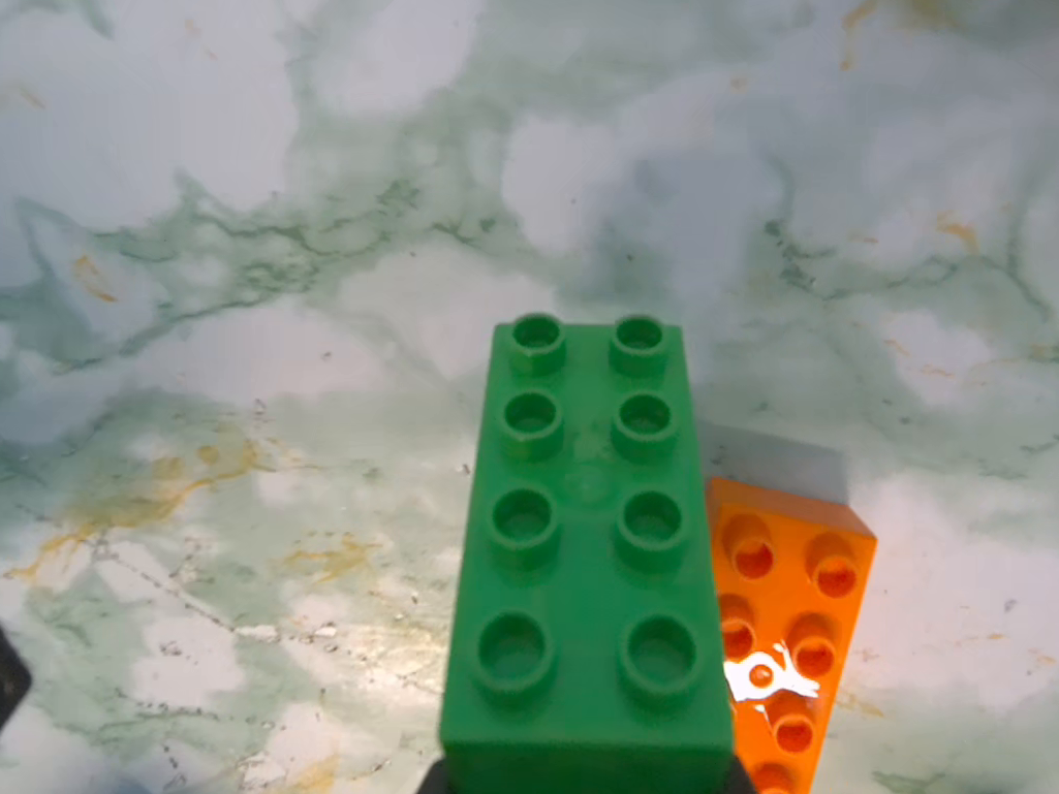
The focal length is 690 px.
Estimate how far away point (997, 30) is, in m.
0.136
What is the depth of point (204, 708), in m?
0.177
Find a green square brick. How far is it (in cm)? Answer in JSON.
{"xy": [588, 702], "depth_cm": 7.6}
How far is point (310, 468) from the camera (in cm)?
16.4
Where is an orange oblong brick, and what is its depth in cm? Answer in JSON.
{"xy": [795, 547], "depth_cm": 13.8}
